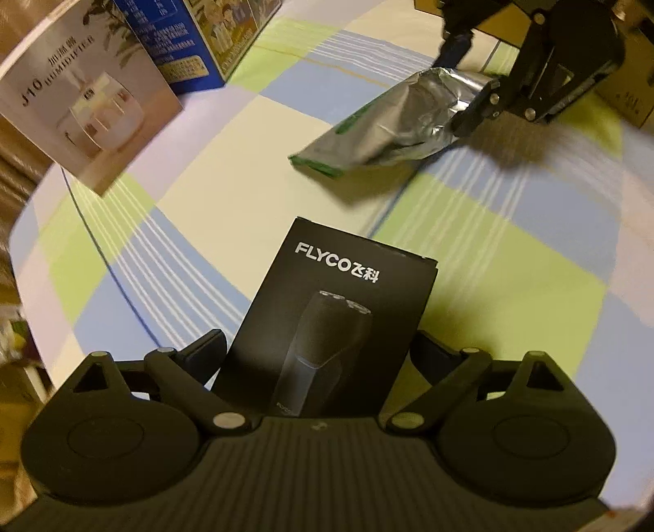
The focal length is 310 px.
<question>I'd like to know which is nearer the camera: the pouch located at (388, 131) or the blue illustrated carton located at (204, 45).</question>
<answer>The pouch.</answer>
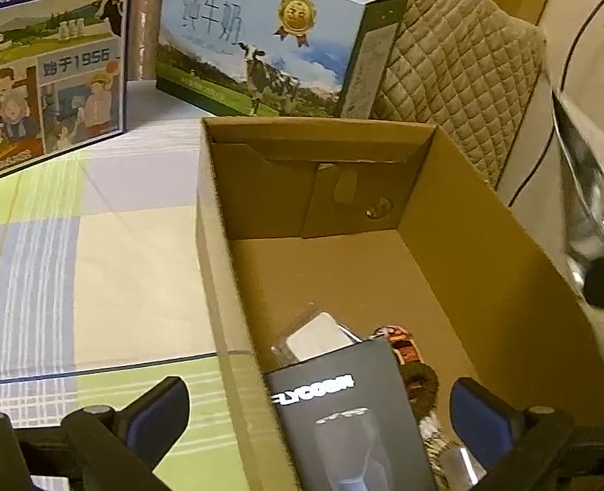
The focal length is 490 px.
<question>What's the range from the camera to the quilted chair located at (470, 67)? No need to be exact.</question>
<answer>About 74 centimetres.</answer>
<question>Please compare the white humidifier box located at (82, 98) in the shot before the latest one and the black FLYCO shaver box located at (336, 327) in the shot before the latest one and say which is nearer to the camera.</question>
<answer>The black FLYCO shaver box.</answer>
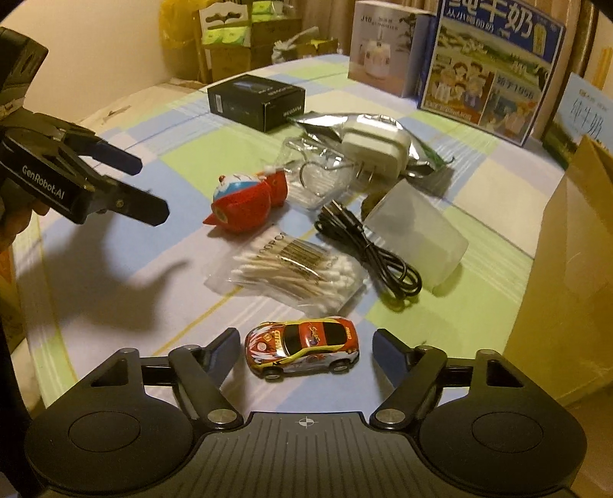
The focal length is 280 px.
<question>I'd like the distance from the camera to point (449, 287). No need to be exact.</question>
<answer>About 20 centimetres.</answer>
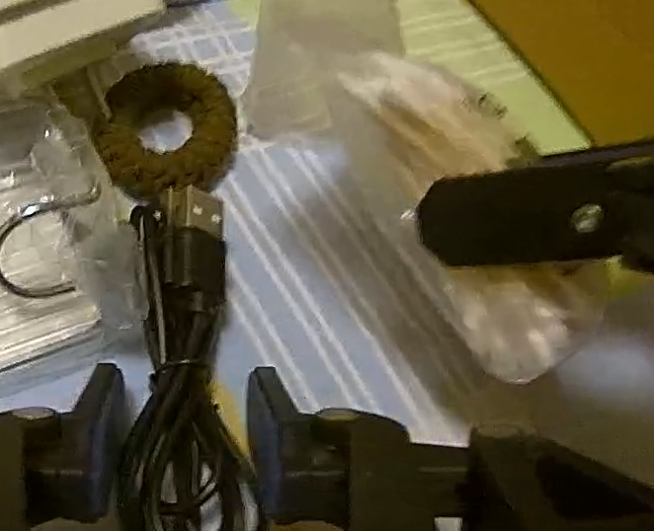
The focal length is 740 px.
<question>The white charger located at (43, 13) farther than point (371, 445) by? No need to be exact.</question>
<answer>About 6 centimetres.</answer>
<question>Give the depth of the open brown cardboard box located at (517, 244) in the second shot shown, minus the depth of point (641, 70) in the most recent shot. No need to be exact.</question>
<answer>9 centimetres.</answer>
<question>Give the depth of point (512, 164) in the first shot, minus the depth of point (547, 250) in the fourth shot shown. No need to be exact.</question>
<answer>6 centimetres.</answer>
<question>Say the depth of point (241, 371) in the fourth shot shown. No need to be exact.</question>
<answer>About 18 centimetres.</answer>
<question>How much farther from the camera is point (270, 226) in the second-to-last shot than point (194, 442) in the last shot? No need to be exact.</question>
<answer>8 centimetres.</answer>
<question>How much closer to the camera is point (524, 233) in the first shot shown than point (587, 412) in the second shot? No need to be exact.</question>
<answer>9 centimetres.</answer>
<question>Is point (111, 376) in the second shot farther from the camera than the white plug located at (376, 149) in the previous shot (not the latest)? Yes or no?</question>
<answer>Yes.</answer>
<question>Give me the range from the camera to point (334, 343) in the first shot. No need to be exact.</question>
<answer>About 12 centimetres.</answer>
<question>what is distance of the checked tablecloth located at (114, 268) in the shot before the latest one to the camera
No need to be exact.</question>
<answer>About 19 centimetres.</answer>
